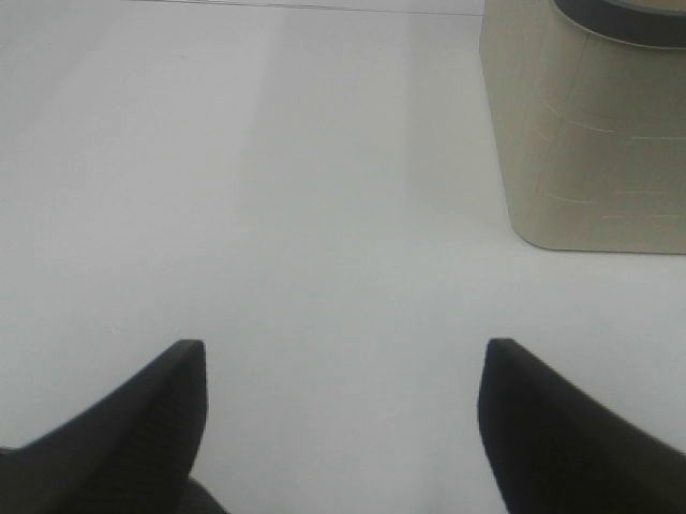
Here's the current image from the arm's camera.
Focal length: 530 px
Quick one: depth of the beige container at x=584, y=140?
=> about 33.7 centimetres
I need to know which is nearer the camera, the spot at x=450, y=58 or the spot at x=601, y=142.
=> the spot at x=601, y=142
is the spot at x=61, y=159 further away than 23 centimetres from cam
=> yes
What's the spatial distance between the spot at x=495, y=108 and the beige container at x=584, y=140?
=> about 18.2 centimetres
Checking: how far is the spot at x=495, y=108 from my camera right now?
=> about 50.9 centimetres
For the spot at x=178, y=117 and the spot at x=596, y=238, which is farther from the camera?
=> the spot at x=178, y=117
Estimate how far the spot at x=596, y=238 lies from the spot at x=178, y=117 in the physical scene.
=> about 40.5 centimetres
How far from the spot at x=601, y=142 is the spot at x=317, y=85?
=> about 32.5 centimetres
